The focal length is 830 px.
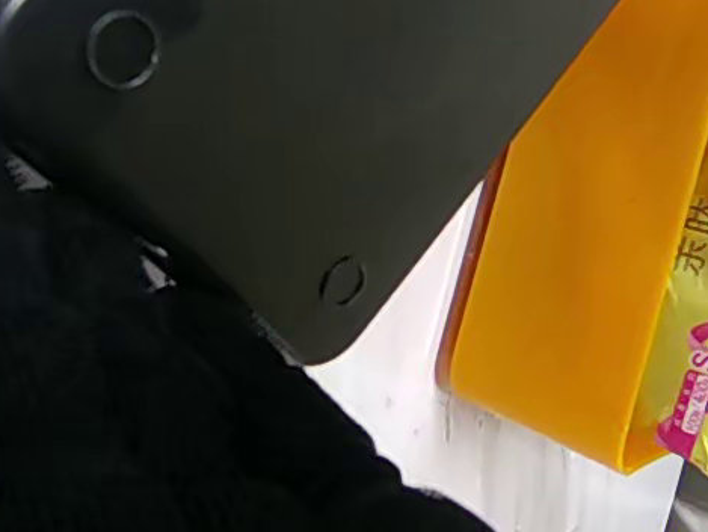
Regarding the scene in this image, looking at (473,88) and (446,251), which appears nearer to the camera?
(473,88)

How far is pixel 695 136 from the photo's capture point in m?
0.244

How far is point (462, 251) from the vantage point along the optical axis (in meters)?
0.282

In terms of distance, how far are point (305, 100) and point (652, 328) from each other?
162 mm

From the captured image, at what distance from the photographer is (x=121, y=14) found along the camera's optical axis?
9.7cm

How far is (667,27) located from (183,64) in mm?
193

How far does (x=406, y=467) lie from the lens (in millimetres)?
292

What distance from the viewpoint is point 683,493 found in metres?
0.601

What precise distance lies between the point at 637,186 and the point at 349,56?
153 mm

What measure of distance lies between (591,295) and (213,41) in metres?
0.178

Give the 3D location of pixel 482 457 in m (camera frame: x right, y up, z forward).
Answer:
(0.049, -0.074, 0.336)

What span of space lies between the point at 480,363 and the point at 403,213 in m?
0.142

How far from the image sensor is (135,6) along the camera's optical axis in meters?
0.098

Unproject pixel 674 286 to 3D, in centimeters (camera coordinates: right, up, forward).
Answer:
(9.5, -0.5, 25.5)

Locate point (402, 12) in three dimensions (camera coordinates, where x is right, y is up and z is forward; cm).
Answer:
(0.7, 4.0, 12.8)

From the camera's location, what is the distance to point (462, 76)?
0.142 m

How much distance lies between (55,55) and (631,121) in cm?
20.0

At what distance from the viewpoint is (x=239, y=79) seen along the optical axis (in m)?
0.112

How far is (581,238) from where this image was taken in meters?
0.259
